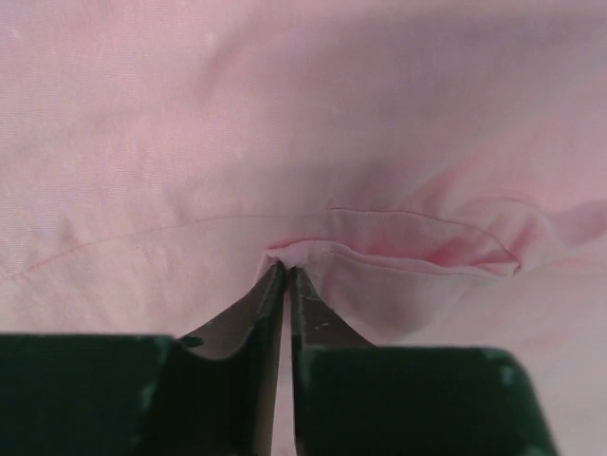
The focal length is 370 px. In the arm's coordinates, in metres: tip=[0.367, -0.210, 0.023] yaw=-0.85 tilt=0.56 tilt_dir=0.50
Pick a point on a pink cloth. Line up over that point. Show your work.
Pink cloth: pixel (408, 151)
Spot straight below the gripper: (285, 265)
Error right in the image ≈ 0.047 m
Error up in the image ≈ 0.048 m
Image right, in the arm's axes = (cos(yaw), sin(yaw)) = (cos(-0.85), sin(-0.85)) = (0.660, -0.751)
Image up, in the arm's axes = (-sin(yaw), cos(yaw)) = (0.751, 0.660)
Move = error right × image right + error up × image up = 0.047 × (0.660, -0.751) + 0.048 × (0.751, 0.660) = (0.067, -0.004) m
New position = tip + move = (0.367, -0.210) + (0.067, -0.004) = (0.434, -0.214) m
Distance to move = √(0.067² + (-0.004)²) = 0.067 m
Lined up before moving (within 0.02 m)? 0.067 ≥ 0.02, so no
